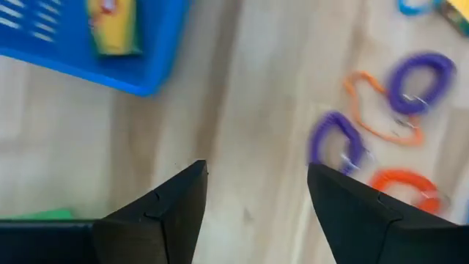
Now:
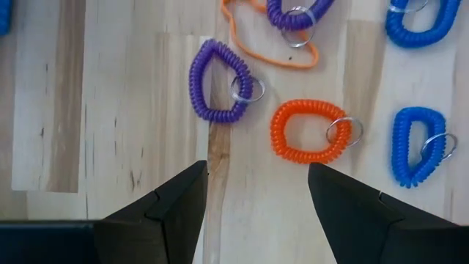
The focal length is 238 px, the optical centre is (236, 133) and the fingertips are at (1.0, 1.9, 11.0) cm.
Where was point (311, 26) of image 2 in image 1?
[422, 110]
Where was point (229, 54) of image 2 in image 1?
[344, 122]
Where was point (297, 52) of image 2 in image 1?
[403, 129]
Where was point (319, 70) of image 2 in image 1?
[418, 147]
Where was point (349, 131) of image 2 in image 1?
[436, 201]
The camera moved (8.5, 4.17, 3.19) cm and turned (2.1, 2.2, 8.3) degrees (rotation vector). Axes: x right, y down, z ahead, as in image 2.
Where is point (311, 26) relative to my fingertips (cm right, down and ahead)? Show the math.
Same point in image 1: (422, 110)
Lens distortion: small
Without the rotation = (422, 110) rotated by (-2.1, -2.2, -8.3) degrees = (402, 94)
Disparity in x = 402 - 311 = 91 px
Pixels from centre = 402 - 236 = 166 px
Depth = (focal length * move right - pixels from centre * move ahead) / disparity = (238 * 8.5 - 166 * 3.19) / 91 = (2023 - 529.54) / 91 = 1493.46 / 91 = 16.4 cm
Right of the camera ~ 5.3 cm
Down from the camera ~ -7.5 cm
From the fingertips = (right, down, depth) - fingertips = (5.3, -7.5, 16.4) - (1.0, 1.9, 11.0) = (4.3, -9.4, 5.4) cm
Between the fingers? no
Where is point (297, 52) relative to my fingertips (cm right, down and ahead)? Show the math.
Same point in image 1: (403, 129)
Lens distortion: small
Without the rotation = (403, 129) rotated by (-2.1, -2.2, -8.3) degrees = (388, 115)
Disparity in x = 388 - 297 = 91 px
Pixels from centre = 388 - 236 = 152 px
Depth = (focal length * move right - pixels from centre * move ahead) / disparity = (238 * 8.5 - 152 * 3.19) / 91 = (2023 - 484.88) / 91 = 1538.12 / 91 = 16.9 cm
Right of the camera = (x - centre x) * depth / focal length = (297 - 236) * 16.9 / 238 = 4.3 cm
Down from the camera = (y - centre y) * depth / focal length = (52 - 133) * 16.9 / 238 = -5.8 cm
From the fingertips = (right, down, depth) - fingertips = (4.3, -5.8, 16.9) - (1.0, 1.9, 11.0) = (3.3, -7.7, 5.9) cm
Between the fingers? no
